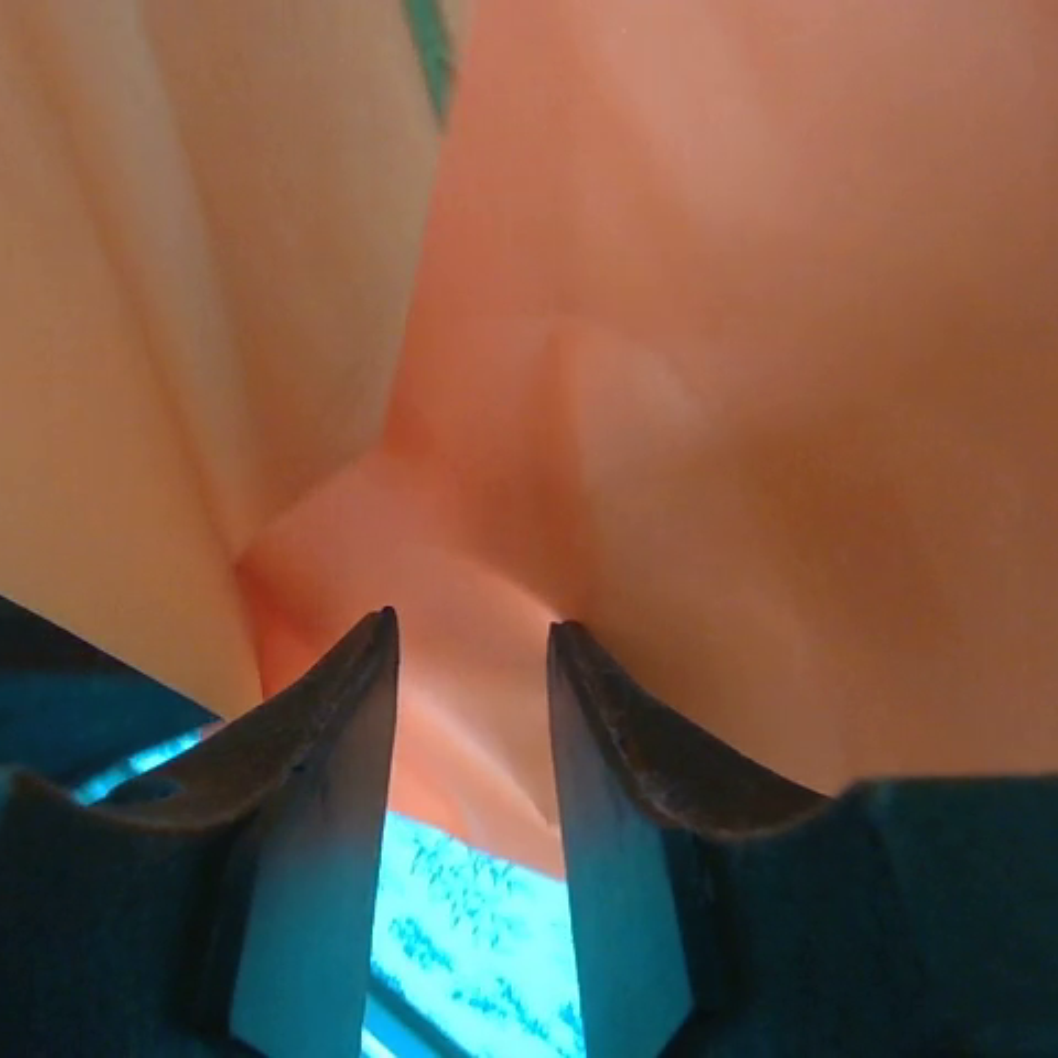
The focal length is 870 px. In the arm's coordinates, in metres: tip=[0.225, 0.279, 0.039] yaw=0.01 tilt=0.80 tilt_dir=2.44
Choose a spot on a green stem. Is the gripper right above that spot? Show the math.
Green stem: pixel (428, 45)
Going straight down, the gripper lands at: (508, 613)
Error right in the picture ≈ -0.021 m
Error up in the picture ≈ 0.093 m
Picture right, in the arm's axes = (cos(yaw), sin(yaw)) = (cos(0.01), sin(0.01)) = (1.000, 0.010)
Picture up, in the arm's axes = (-sin(yaw), cos(yaw)) = (-0.010, 1.000)
Move = error right × picture right + error up × picture up = -0.021 × (1.000, 0.010) + 0.093 × (-0.010, 1.000) = (-0.022, 0.093) m
Target = tip + move = (0.225, 0.279) + (-0.022, 0.093) = (0.203, 0.372) m
Distance to move = √((-0.022)² + 0.093²) = 0.096 m
Lined up (within 0.02 m)? 0.096 ≥ 0.02, so no
